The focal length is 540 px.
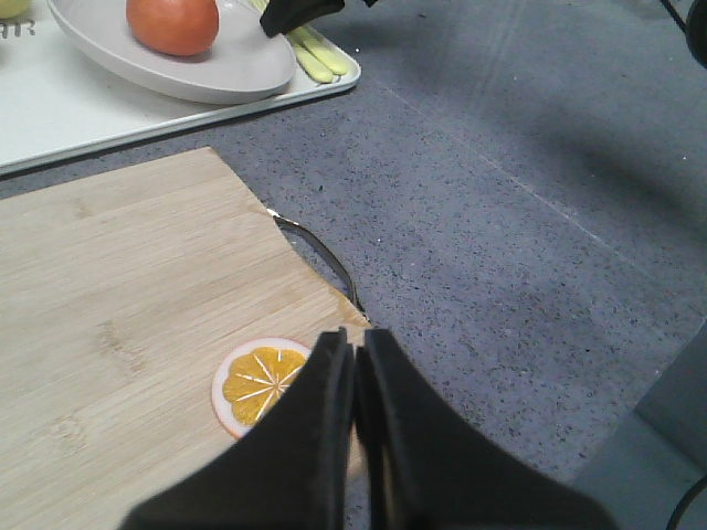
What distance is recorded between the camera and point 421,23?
2.194 ft

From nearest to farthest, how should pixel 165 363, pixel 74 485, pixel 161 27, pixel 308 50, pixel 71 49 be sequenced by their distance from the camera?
1. pixel 74 485
2. pixel 165 363
3. pixel 161 27
4. pixel 71 49
5. pixel 308 50

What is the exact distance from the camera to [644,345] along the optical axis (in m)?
0.352

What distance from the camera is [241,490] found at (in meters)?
0.061

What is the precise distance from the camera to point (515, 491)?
61 mm

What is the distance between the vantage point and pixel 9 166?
0.346m

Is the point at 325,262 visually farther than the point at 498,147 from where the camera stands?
No

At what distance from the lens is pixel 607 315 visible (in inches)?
14.35

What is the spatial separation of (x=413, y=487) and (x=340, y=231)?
316mm

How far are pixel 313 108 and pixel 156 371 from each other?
292mm

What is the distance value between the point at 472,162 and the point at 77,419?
349mm

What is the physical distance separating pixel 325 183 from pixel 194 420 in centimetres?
21.1

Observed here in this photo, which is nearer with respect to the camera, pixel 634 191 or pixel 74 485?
pixel 74 485

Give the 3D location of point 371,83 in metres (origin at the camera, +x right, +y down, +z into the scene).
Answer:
(0.017, -0.156, 0.537)

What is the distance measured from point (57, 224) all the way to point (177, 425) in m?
0.147

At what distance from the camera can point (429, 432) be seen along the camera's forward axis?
76mm

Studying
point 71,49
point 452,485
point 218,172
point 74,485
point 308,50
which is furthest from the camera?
point 308,50

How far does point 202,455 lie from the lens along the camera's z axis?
237 millimetres

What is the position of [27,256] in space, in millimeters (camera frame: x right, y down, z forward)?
(-176, 9, 294)

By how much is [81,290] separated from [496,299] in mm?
247

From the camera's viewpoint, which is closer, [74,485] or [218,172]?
[74,485]

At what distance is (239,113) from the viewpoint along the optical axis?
17.36 inches

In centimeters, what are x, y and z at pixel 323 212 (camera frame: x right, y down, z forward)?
(-2.2, -2.0, 38.7)
